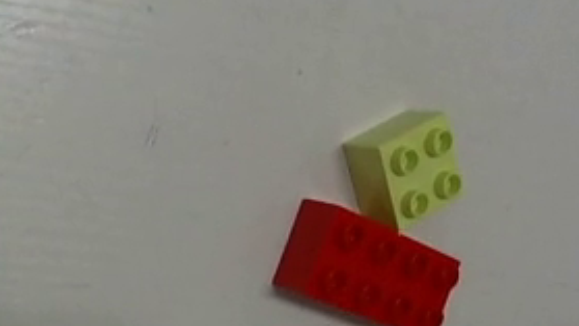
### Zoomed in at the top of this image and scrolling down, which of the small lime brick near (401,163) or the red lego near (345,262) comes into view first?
the small lime brick

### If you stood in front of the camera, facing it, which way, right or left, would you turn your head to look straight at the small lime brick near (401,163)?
left

